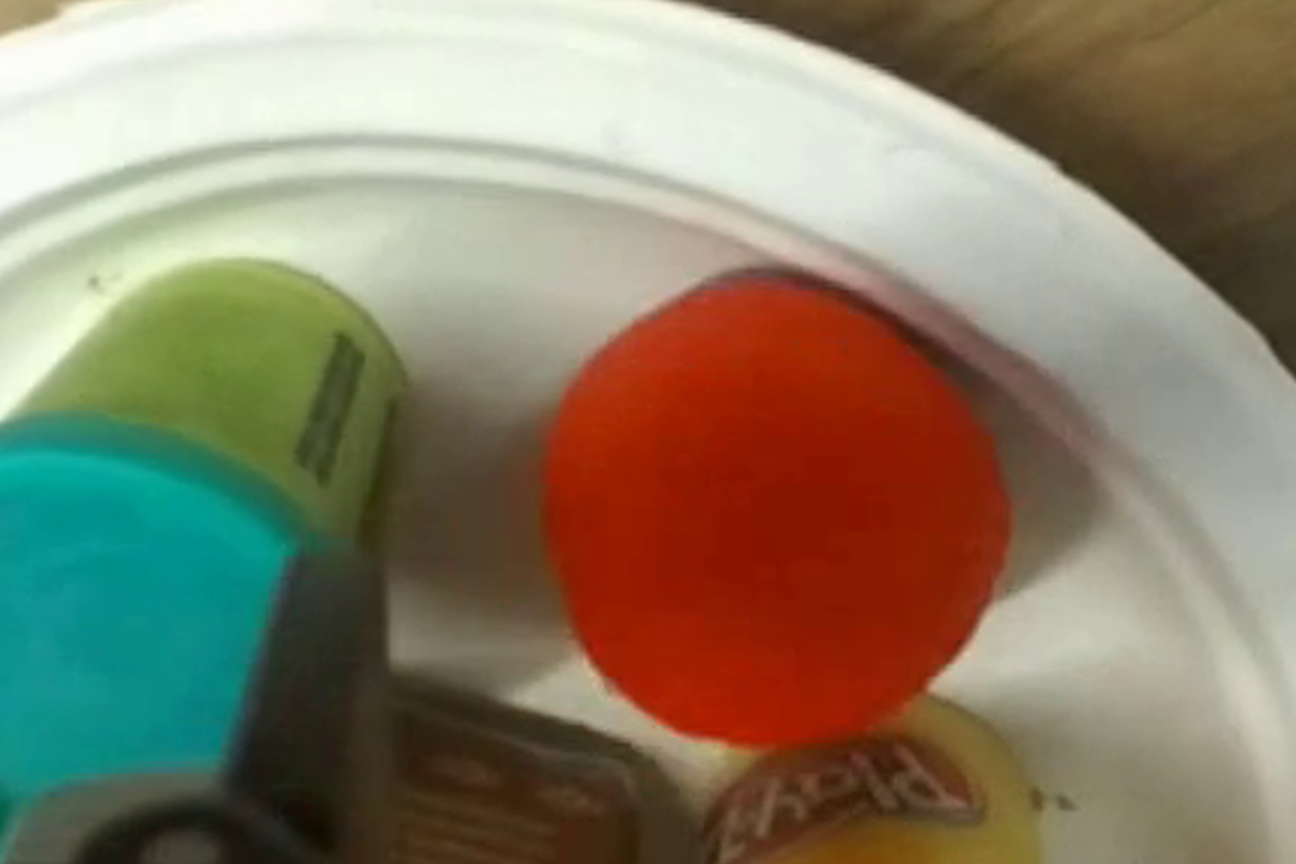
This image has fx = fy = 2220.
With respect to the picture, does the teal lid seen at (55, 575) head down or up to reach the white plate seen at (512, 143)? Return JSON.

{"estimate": "up"}

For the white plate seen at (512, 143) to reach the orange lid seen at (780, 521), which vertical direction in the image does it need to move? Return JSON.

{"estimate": "down"}

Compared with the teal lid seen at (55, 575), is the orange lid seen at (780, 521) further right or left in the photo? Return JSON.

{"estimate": "right"}

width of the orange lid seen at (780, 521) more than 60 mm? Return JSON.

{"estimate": false}

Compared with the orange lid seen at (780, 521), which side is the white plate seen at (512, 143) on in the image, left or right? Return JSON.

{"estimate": "left"}

